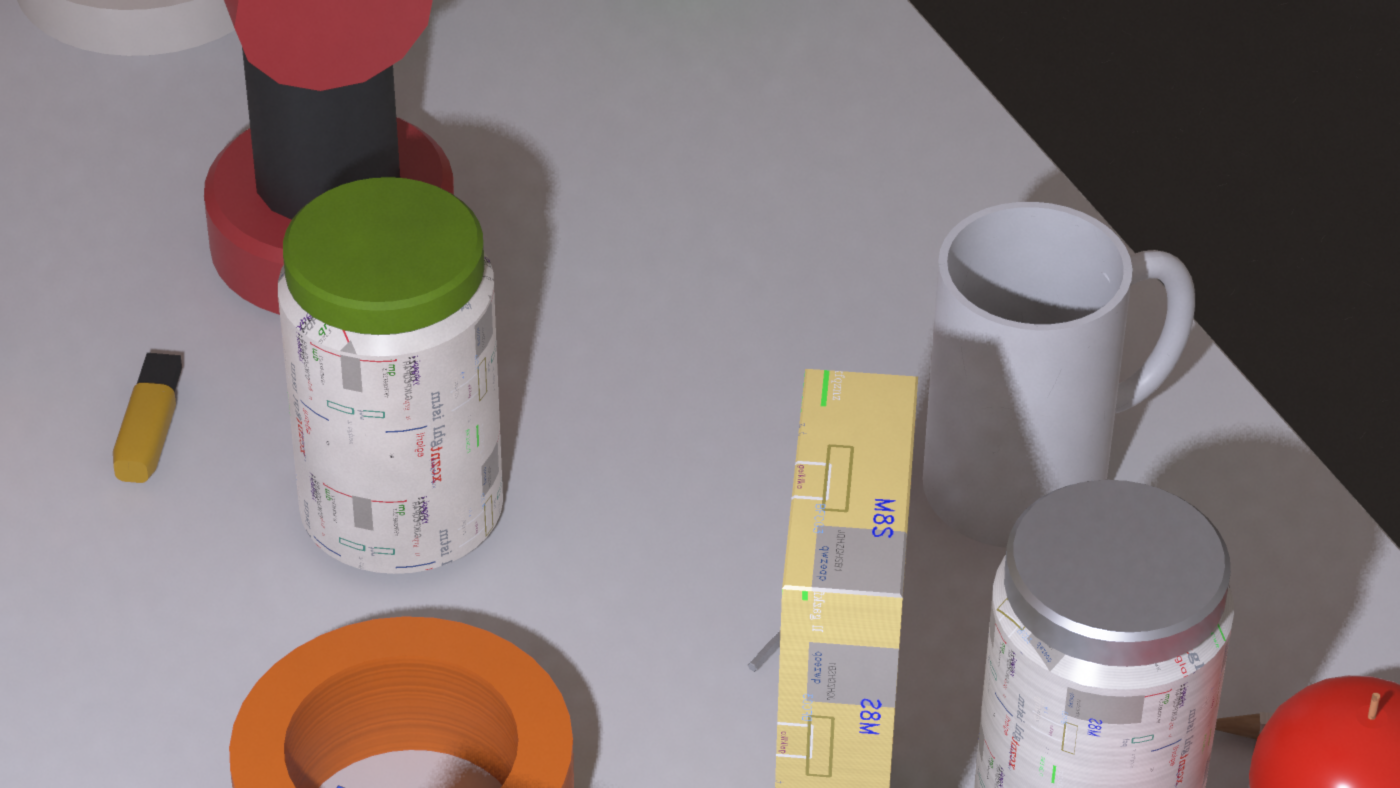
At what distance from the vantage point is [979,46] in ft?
9.913

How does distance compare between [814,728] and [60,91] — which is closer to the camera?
[814,728]

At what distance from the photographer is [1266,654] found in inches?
49.49

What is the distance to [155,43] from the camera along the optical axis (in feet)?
4.893

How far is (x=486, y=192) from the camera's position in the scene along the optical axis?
1433 millimetres

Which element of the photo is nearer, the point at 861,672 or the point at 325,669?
the point at 861,672

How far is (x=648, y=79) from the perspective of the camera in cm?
148.6

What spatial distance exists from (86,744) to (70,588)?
0.074m

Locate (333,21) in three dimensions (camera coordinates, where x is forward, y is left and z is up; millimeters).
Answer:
(1285, 132, 134)

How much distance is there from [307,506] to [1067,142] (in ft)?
5.680

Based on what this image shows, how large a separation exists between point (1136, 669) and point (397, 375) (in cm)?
28.1

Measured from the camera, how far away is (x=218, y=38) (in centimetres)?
150.3

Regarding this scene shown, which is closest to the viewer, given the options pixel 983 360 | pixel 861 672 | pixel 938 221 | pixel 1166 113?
pixel 861 672

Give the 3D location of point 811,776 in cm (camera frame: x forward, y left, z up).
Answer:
(108.8, -3.4, -11.6)

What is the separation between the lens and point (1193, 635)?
1.075m

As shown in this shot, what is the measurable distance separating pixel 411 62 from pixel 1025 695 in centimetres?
50.9

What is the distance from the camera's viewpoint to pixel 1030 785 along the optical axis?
1120mm

